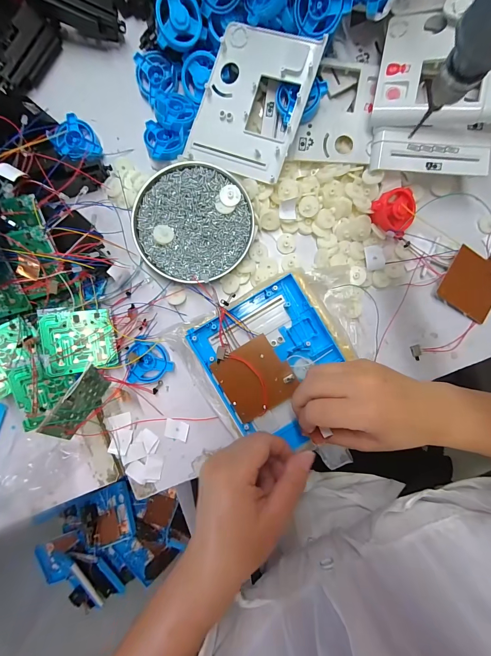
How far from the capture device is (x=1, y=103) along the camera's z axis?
0.335 metres

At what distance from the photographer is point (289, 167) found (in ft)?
1.134

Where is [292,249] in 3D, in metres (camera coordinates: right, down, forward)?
(0.057, -0.095, 0.353)

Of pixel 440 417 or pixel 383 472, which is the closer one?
pixel 440 417

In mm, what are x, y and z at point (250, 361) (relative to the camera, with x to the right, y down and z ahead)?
(6, 36, 312)

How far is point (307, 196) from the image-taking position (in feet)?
1.105

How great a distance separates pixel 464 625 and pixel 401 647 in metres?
0.043

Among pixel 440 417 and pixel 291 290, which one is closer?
pixel 440 417

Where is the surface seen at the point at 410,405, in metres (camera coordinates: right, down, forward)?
(0.137, 0.064, 0.241)

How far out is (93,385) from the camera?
31.2 centimetres

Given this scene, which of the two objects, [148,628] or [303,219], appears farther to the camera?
[303,219]

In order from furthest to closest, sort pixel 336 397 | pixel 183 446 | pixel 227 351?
pixel 183 446, pixel 227 351, pixel 336 397

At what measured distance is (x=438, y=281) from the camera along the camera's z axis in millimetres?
351

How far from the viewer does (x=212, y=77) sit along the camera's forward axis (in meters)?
0.328

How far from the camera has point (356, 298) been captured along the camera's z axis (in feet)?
1.149

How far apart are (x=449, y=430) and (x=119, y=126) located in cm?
48.5

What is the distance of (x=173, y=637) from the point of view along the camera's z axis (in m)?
0.232

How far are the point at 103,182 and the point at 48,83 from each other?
145mm

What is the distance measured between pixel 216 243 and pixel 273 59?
201mm

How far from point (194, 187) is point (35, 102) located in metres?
0.223

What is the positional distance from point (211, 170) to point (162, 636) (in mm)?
445

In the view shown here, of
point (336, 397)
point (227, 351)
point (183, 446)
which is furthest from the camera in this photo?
point (183, 446)

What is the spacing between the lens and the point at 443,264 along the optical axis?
0.350m
